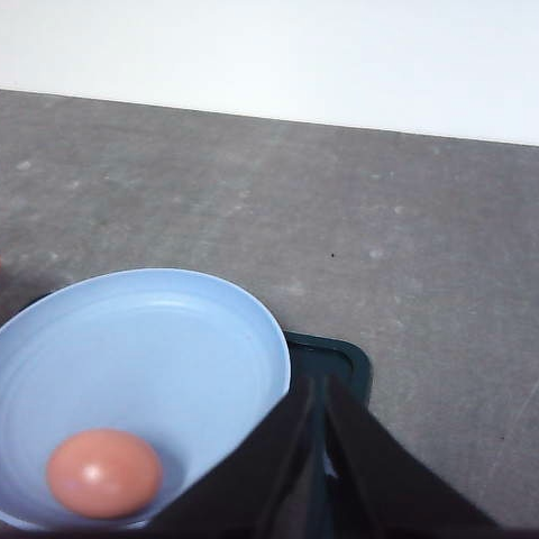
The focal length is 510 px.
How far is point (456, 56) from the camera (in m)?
0.628
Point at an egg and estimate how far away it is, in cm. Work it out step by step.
Position in the image: (103, 474)
Endpoints: (46, 470), (162, 478)
Span in the image = √((162 − 46)² + (478 − 470)²) = 116 px
Real span ≈ 5.8 cm
Distance from the camera = focal length × real span ÷ span in the image = 510 × 5.8 ÷ 116 = 25.5 cm
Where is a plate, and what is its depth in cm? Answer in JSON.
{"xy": [151, 349], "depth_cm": 36.3}
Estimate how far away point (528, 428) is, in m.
0.336
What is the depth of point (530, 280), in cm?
45.6
